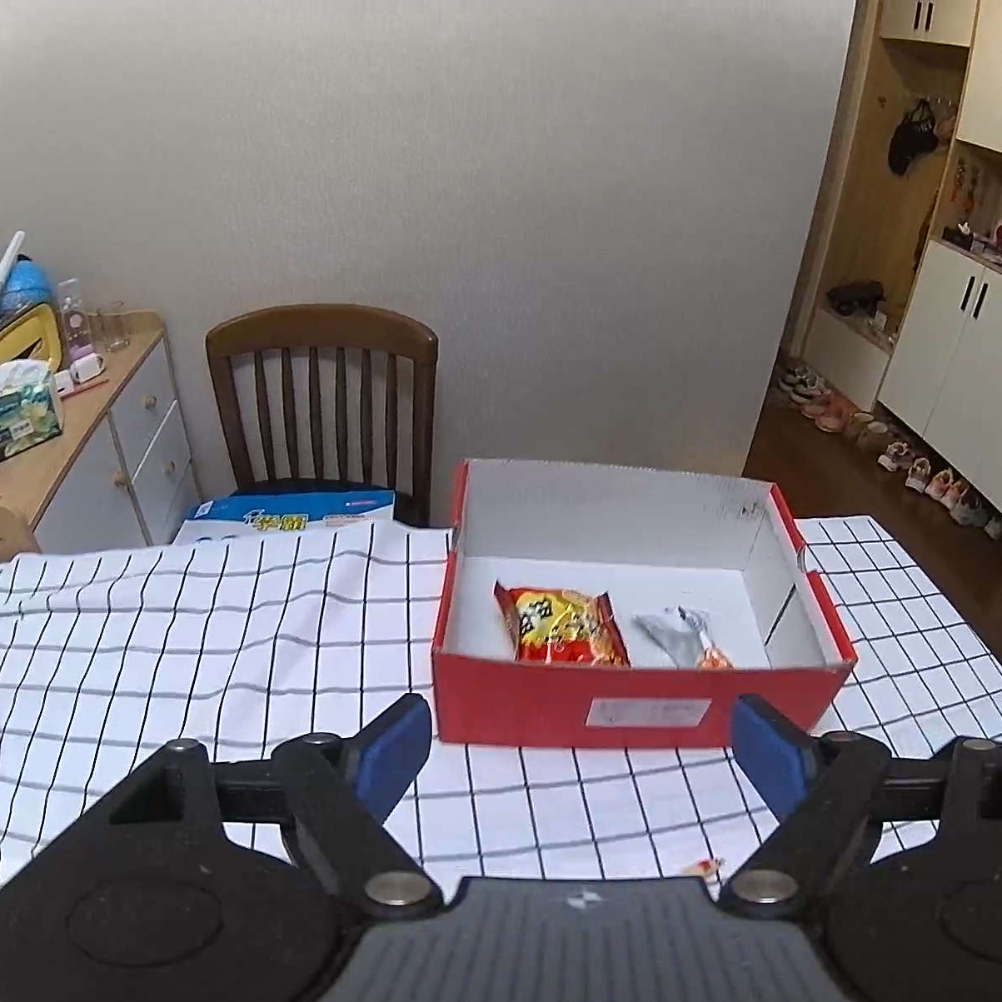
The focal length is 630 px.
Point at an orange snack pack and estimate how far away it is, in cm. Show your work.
Position in the image: (560, 625)
Opposite edges: (505, 622), (618, 628)
Span in pixels = sqrt((618 - 505)**2 + (628 - 622)**2) = 113 px
Actual span ~ 8.7 cm
Depth = focal length * actual span / span in pixels = 630 * 8.7 / 113 = 48.5 cm
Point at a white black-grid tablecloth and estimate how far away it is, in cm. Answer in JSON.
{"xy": [173, 634], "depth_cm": 45.8}
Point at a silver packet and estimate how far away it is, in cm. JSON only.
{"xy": [673, 638], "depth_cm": 50.3}
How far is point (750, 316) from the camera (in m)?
1.267
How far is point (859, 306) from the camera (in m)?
2.704
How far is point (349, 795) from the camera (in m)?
0.079
